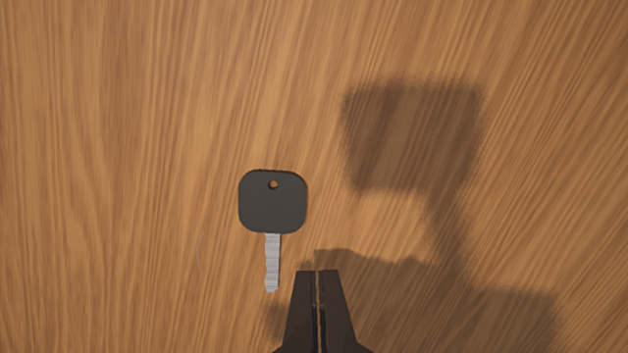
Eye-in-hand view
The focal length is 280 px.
**Question:** What is the depth value of the key at (272, 211)? Use m.
**Answer:** That's 0.12m.

**Question:** Is the separation between the spot at (161, 223) and the camera under 0.19m?
**Answer:** yes

**Question:** What is the depth value of the spot at (541, 117)? Use m.
**Answer:** Roughly 0.11m.

